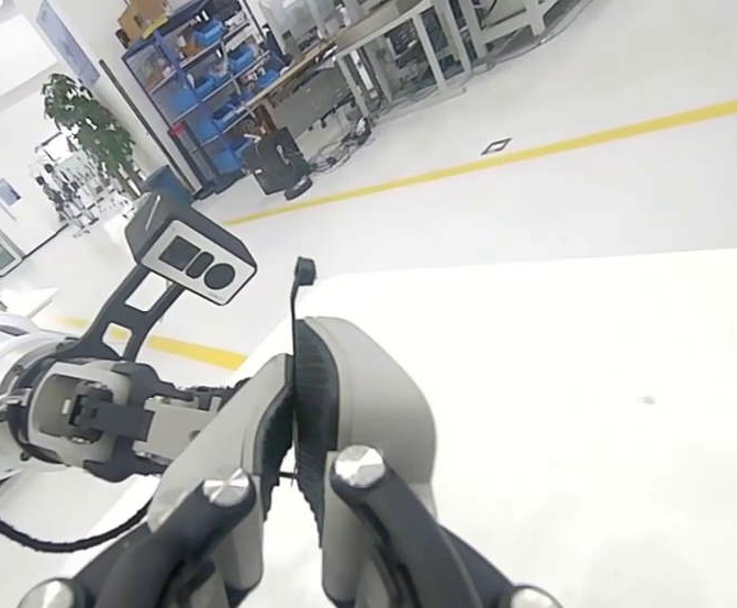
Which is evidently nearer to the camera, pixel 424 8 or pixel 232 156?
pixel 424 8

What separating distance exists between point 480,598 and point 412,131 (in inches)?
145.02

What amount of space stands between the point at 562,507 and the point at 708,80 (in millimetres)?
2384

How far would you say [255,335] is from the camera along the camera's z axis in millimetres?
2323

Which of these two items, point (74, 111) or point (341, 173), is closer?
point (341, 173)

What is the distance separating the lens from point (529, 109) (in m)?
2.853

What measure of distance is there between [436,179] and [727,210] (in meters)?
1.369

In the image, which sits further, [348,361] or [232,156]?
[232,156]

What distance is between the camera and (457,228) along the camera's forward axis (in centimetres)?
222.6

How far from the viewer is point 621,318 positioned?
476 mm

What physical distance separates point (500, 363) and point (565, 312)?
0.081 metres

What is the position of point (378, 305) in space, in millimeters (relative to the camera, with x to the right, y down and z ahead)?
(6, 6, 683)

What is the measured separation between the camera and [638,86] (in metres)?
2.465

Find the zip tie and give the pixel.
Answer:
[305,268]

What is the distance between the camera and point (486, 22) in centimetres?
374.9

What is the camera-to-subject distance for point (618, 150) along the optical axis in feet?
7.004

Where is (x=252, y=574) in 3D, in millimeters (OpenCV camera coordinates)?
(-22, 50, 83)

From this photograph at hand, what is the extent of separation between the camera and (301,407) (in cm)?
11.0
